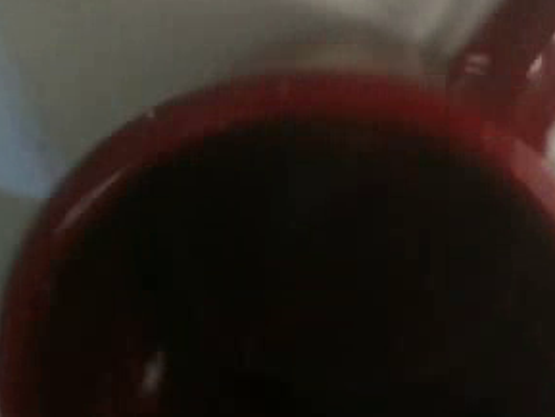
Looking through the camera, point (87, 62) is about twenty-seven centimetres away.
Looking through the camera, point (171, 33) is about twenty-six centimetres away.
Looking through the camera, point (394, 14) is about twenty-five centimetres away.
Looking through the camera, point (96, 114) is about twenty-seven centimetres away.
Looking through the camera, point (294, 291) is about twenty-five centimetres away.
